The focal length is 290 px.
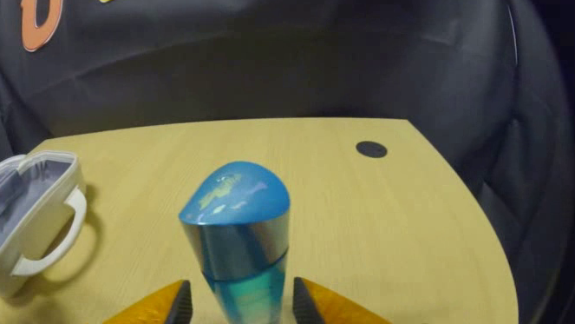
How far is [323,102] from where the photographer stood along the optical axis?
61.9cm

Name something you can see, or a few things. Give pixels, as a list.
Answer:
- suitcase (19, 226)
- bottle (241, 243)

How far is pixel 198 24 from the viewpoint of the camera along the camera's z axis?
1.681 ft

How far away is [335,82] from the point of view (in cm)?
59.1

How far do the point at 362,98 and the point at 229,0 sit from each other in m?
0.36

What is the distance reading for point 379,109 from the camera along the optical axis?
0.62 meters

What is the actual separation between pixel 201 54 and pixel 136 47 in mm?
158

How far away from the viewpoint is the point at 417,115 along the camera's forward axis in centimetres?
63.3

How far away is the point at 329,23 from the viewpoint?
1.680 ft

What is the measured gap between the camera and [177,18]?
50.3 centimetres

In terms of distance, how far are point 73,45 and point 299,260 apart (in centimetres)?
73.2

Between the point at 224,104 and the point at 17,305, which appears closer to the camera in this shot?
the point at 17,305

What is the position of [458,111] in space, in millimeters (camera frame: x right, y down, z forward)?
(441, -154, 623)

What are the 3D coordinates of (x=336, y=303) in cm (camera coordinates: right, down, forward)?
(2.5, 7.1, 11.4)

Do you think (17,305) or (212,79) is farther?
(212,79)

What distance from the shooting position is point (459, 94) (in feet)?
1.96

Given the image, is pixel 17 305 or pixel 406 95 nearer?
pixel 17 305

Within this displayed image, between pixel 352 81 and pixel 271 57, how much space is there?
179 mm
